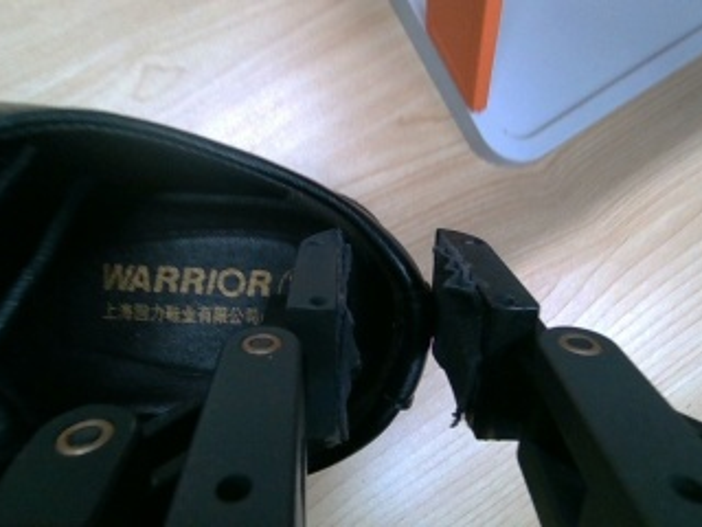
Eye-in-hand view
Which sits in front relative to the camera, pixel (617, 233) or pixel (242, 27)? Pixel (242, 27).
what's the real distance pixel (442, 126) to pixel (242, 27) 3.5 inches.
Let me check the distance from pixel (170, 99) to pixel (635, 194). 8.2 inches.
